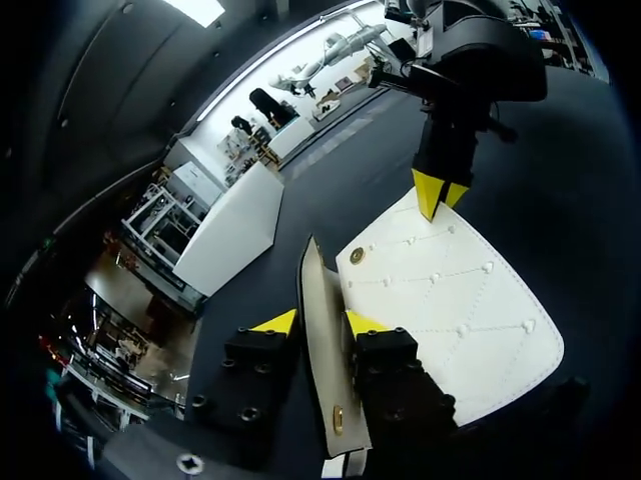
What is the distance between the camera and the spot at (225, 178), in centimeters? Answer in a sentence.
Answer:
The distance between the lens and the spot at (225, 178) is 512.3 cm.
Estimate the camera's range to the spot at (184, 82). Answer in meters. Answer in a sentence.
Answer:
From the lens, the spot at (184, 82) is about 3.197 m away.
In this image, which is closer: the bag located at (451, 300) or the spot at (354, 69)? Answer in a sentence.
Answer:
Of the bag located at (451, 300) and the spot at (354, 69), nearest the camera position is the bag located at (451, 300).
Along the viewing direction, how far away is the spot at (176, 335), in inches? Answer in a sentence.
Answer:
The depth of the spot at (176, 335) is 120.8 in.
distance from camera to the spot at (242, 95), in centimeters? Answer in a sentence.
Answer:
The spot at (242, 95) lies at roughly 426.1 cm from the camera.
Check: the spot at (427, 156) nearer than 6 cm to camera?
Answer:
no
